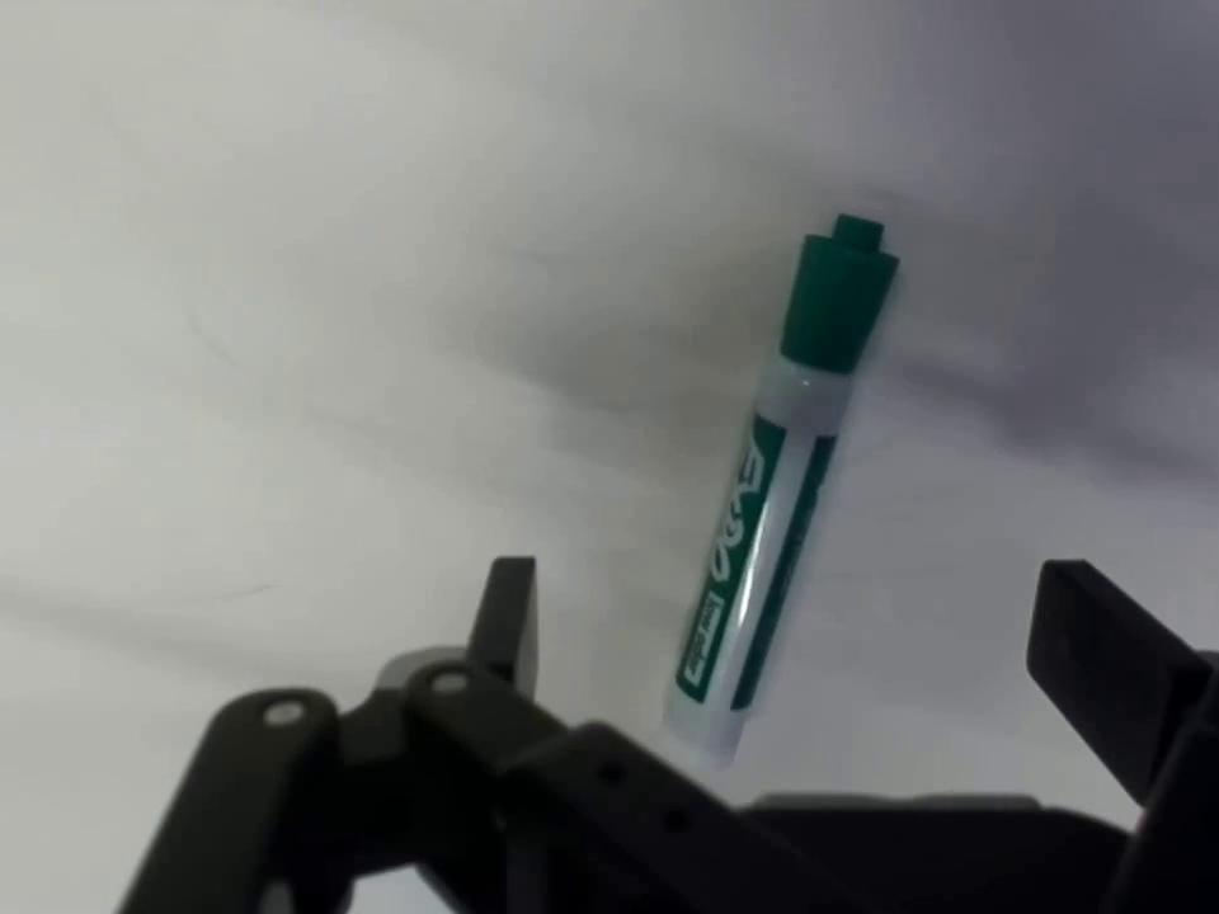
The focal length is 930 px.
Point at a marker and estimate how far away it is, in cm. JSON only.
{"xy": [842, 281], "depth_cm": 17.9}
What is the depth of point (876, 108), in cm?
17.6
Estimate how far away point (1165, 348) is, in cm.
19.3
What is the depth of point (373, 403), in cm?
19.5
